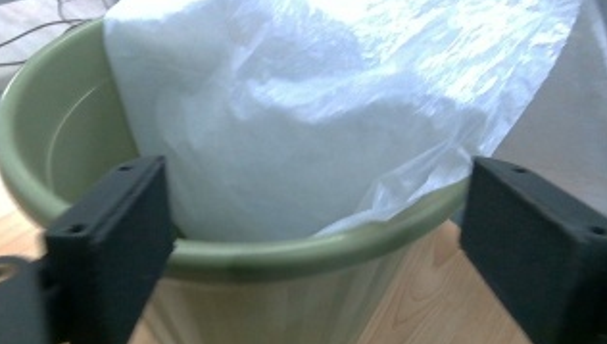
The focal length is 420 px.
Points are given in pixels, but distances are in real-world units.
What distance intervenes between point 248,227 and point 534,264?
0.431ft

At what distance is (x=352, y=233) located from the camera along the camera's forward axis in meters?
0.130

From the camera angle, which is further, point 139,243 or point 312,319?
point 312,319

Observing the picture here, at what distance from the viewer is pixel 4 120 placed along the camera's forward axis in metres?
0.164

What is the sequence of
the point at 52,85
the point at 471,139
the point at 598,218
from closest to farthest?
the point at 598,218
the point at 471,139
the point at 52,85

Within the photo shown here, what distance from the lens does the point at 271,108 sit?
173mm

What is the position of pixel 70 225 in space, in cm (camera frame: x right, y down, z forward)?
(-4.0, 0.9, 7.0)

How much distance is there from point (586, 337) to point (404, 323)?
0.862ft

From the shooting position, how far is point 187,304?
159 millimetres

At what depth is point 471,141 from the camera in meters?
0.144

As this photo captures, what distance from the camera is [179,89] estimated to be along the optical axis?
207 millimetres

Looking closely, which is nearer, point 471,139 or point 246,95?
point 471,139

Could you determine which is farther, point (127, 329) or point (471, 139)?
point (471, 139)

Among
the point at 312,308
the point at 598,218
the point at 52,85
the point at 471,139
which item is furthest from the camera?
the point at 52,85

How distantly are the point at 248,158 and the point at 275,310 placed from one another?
65mm

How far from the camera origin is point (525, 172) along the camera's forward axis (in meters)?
0.095

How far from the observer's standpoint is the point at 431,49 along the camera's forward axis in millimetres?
158

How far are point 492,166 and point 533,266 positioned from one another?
2.5cm

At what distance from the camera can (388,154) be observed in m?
0.154

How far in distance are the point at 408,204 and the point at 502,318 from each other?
250mm

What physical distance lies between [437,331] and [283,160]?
222mm

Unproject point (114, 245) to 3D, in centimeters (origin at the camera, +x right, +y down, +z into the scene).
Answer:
(-3.4, 1.3, 7.4)

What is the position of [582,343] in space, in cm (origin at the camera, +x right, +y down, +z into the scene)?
(5.0, 3.1, 7.4)
